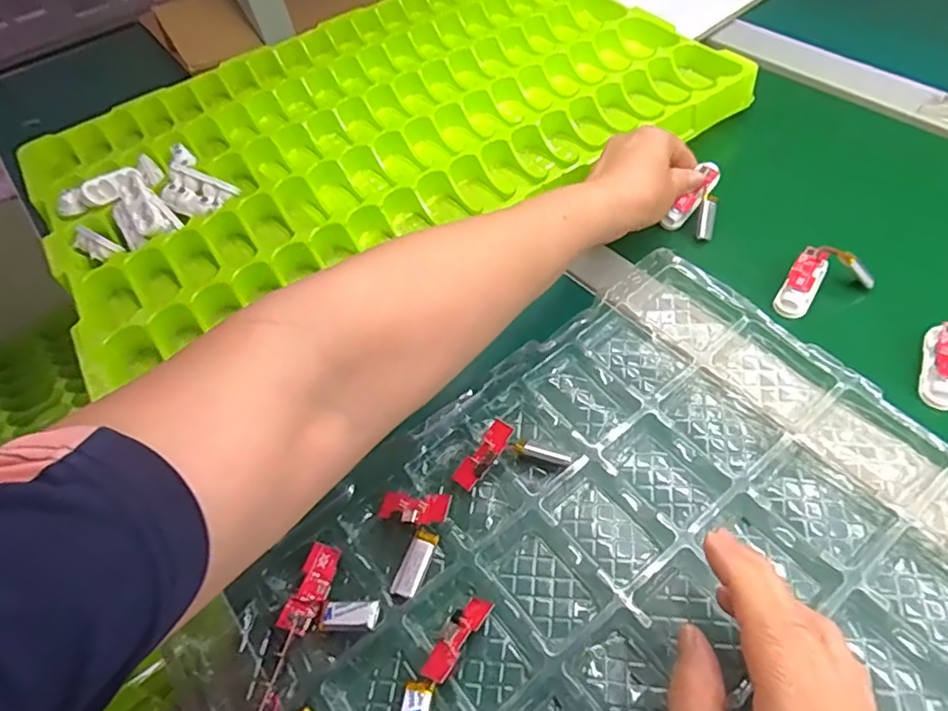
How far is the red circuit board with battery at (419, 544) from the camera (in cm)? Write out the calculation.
Endpoints: (429, 494), (393, 597)
True span ≈ 5.9 cm
Apparent span = √((429 − 393)² + (597 − 494)²) = 109 px
Focal length ≈ 590 px
Depth = focal length × true span ÷ apparent span = 590 × 5.9 ÷ 109 = 31.9 cm
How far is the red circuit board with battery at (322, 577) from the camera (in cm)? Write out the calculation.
Endpoints: (338, 549), (296, 636)
True span ≈ 5.0 cm
Apparent span = √((338 − 296)² + (636 − 549)²) = 97 px
Depth = focal length × true span ÷ apparent span = 590 × 5.0 ÷ 97 = 30.4 cm
